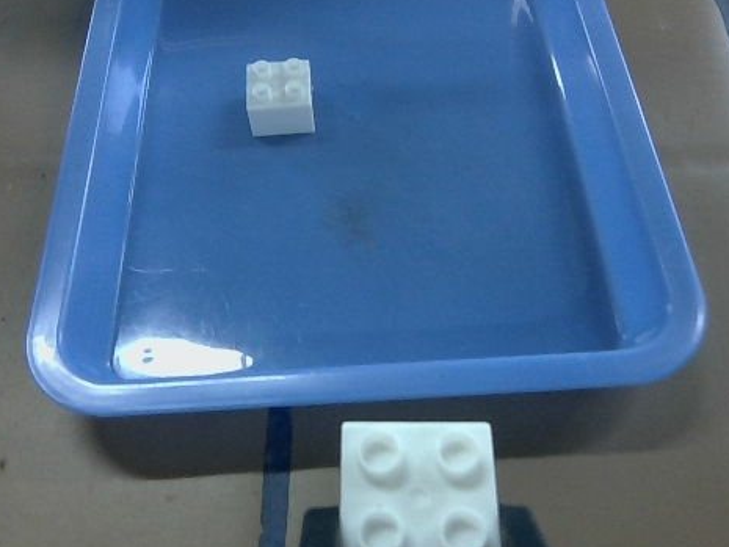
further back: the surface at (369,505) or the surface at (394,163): the surface at (394,163)
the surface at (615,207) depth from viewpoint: 32.2 cm
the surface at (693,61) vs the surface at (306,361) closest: the surface at (306,361)
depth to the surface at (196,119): 38.3 cm
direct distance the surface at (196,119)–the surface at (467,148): 14.1 cm
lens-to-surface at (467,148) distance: 36.6 cm
